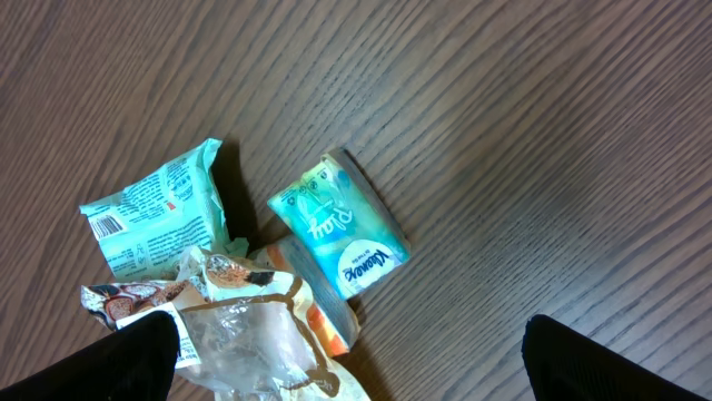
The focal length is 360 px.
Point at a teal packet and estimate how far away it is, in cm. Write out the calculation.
Position in the image: (329, 207)
Endpoints: (304, 174), (382, 275)
Size in the image = √((382 − 304)² + (275 − 174)²) = 128 px
Actual size ≈ 7.1 cm
Distance = focal length × actual size ÷ size in the image = 360 × 7.1 ÷ 128 = 20.0 cm
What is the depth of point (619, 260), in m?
0.20
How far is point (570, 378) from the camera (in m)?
0.07
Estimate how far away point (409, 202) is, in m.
0.22
